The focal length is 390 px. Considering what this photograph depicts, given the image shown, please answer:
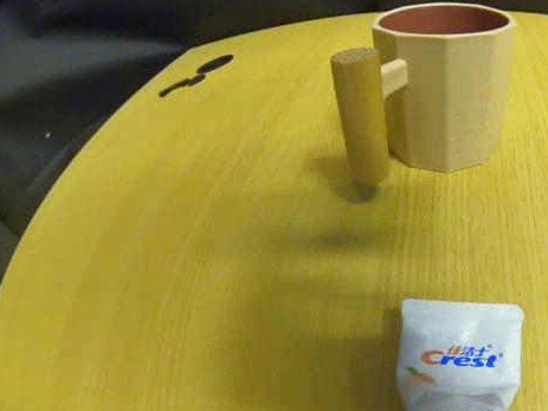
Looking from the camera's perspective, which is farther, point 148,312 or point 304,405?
point 148,312

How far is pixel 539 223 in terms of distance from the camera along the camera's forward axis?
0.176m

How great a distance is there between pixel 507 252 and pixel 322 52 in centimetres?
37.0

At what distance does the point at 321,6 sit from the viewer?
0.544 m

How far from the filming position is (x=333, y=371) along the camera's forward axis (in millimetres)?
162

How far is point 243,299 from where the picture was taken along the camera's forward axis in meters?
0.215

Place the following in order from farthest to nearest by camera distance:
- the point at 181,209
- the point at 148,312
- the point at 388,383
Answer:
1. the point at 181,209
2. the point at 148,312
3. the point at 388,383

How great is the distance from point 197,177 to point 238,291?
140 millimetres

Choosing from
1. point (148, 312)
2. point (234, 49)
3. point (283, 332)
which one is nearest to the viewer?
point (283, 332)

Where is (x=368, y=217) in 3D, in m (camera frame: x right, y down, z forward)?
(0.057, 0.008, 0.223)

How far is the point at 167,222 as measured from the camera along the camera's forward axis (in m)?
0.297

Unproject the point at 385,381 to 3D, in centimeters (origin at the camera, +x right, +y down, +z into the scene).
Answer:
(4.4, 8.9, 14.7)

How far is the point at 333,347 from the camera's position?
171mm

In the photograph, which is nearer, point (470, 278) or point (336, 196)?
point (470, 278)

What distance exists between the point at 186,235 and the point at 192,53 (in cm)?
50.1

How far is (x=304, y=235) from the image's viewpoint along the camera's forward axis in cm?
23.1

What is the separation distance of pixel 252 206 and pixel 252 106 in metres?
0.163

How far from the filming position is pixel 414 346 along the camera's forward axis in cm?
12.0

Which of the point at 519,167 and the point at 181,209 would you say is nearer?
the point at 519,167

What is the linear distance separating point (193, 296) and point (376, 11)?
52.7cm

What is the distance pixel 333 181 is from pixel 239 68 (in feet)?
1.036

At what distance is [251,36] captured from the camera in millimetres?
602

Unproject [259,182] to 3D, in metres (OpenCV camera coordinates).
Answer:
(-0.011, -0.019, 0.284)
